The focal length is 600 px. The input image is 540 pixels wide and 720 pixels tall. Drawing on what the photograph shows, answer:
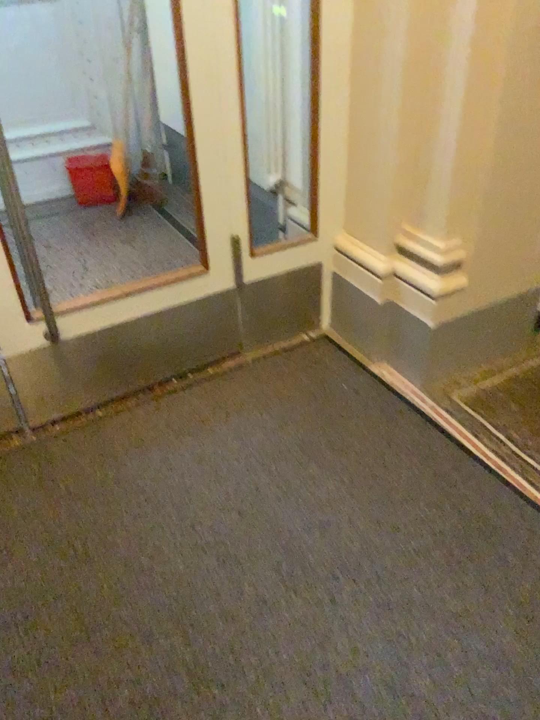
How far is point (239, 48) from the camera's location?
8.09ft

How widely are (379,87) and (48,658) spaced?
185 cm

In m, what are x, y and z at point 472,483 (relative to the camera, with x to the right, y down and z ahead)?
(0.62, 0.40, 1.81)

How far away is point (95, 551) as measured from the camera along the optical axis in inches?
65.2

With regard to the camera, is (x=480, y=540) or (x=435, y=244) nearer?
(x=480, y=540)

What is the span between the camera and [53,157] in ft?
12.5

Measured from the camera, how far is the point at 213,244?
208 cm

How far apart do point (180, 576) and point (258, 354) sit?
3.25ft

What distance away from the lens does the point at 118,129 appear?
3.96m

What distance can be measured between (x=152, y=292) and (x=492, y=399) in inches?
49.8

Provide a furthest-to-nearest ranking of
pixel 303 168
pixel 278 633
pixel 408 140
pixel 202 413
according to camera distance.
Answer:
pixel 303 168, pixel 202 413, pixel 408 140, pixel 278 633

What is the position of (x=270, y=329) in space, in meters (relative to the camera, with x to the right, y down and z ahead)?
(0.00, -0.09, 2.44)

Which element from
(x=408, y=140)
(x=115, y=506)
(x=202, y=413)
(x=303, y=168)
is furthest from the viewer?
(x=303, y=168)

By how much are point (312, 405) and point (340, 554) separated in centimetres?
63

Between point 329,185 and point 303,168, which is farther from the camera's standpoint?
point 303,168

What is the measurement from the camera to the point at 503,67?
1699mm

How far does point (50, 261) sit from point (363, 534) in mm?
2185

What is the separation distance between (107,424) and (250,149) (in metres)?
1.40

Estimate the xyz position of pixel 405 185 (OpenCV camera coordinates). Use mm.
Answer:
(457, -559, 2006)

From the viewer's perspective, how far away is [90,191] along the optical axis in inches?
145

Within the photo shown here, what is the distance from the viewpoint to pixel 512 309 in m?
2.21

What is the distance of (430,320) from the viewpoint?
2.06m

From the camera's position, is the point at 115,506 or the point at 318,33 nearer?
the point at 115,506
